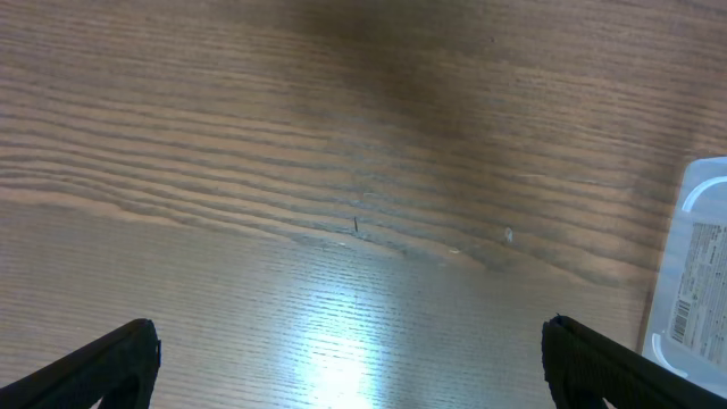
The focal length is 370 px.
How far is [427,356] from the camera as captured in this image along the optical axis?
27.2cm

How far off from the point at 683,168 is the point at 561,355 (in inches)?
10.22

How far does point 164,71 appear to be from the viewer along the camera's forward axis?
25.6 centimetres

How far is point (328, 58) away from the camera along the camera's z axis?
254 mm

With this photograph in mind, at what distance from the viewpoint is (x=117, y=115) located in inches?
10.22

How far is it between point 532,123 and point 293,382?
25.5 cm

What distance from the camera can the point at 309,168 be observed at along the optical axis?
0.856 ft

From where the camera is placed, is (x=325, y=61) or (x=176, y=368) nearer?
(x=325, y=61)

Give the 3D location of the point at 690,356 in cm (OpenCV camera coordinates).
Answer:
(20.2, 9.4, 22.7)

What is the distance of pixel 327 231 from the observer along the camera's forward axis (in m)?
0.26

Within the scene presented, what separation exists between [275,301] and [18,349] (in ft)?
0.66

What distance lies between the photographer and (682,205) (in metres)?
0.26

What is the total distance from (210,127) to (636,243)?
12.38 inches

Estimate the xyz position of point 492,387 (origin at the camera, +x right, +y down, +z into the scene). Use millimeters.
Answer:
(94, 136, 273)

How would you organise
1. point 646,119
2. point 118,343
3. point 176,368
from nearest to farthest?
point 118,343, point 646,119, point 176,368

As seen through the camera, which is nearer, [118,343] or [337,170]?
[118,343]

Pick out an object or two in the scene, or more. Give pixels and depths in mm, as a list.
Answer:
- container (694, 273): 231 mm

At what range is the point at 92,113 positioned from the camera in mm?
260
